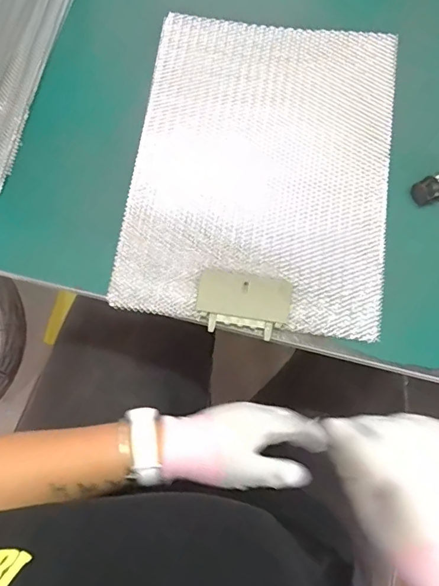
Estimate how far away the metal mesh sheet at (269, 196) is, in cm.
46.6
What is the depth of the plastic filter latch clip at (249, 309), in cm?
43.0
